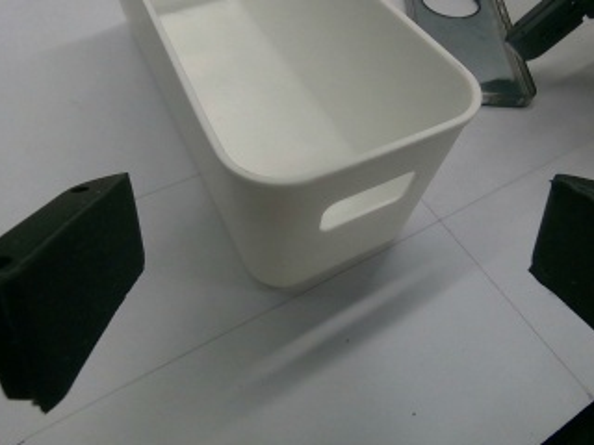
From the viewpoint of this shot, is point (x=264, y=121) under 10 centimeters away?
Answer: no
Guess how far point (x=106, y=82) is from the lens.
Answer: Point (x=106, y=82) sits about 0.28 meters away.
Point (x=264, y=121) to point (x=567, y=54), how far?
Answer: Best guess: 0.25 meters.
